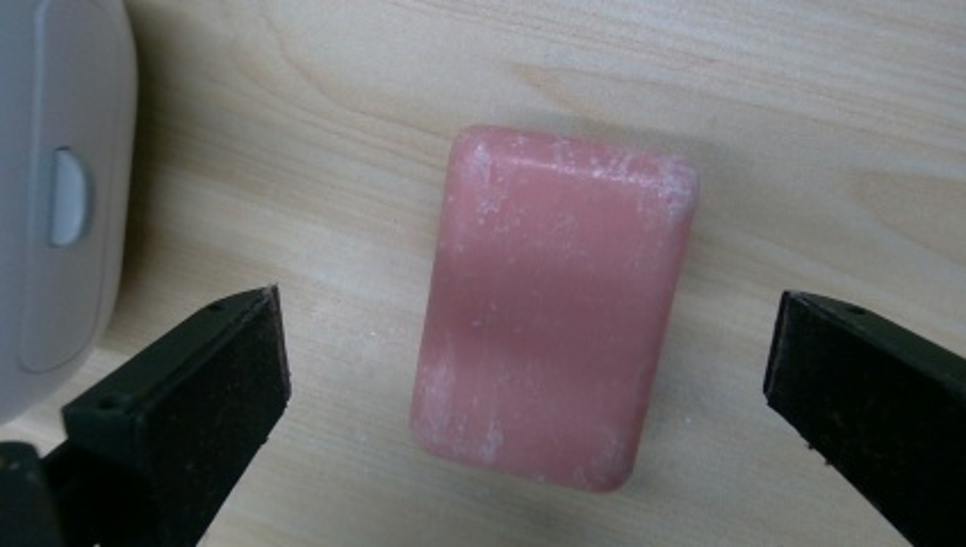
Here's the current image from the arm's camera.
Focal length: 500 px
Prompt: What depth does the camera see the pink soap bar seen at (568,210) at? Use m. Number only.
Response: 0.102

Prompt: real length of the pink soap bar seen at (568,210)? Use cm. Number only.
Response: 7.4

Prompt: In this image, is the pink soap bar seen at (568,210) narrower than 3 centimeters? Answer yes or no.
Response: No

